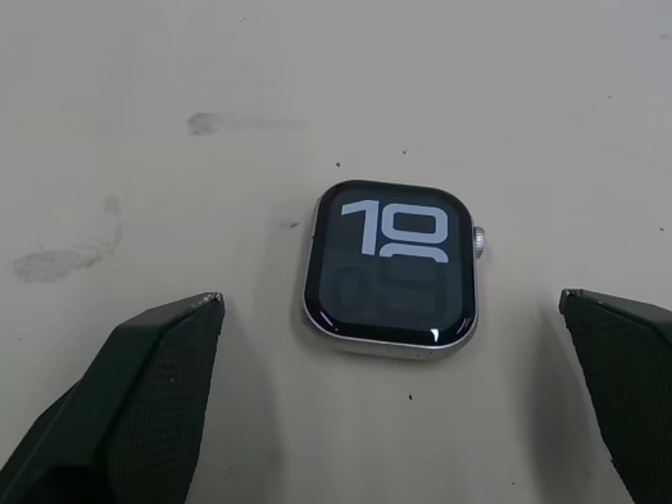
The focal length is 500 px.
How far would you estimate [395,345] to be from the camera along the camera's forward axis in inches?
3.83

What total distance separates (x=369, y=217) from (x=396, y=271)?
1.4 cm

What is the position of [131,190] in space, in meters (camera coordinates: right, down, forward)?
(-0.050, -0.015, 0.123)

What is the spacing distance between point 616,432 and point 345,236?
0.06 m

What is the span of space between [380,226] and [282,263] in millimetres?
23

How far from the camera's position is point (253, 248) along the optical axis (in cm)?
11.5

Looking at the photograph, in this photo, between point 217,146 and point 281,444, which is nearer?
point 281,444

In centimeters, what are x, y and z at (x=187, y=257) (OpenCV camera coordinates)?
(-3.4, 0.1, 11.4)

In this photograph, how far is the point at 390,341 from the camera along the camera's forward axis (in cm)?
9.6

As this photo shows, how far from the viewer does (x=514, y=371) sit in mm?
103

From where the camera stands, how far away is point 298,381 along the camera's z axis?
0.328ft

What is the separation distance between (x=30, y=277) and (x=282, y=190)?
0.06 meters

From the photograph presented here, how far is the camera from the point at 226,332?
0.10 m

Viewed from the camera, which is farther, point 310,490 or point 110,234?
point 110,234

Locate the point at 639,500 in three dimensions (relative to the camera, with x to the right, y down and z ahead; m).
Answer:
(0.046, 0.038, 0.075)

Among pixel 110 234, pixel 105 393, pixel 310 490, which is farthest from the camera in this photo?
pixel 110 234

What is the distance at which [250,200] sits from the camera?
4.83 inches

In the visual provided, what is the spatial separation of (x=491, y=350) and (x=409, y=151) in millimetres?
56

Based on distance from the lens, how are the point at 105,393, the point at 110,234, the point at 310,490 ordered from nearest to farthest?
1. the point at 105,393
2. the point at 310,490
3. the point at 110,234

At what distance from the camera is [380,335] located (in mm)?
97

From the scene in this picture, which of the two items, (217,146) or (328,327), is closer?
(328,327)

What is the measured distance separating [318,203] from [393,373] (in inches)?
1.62

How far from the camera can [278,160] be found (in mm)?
129
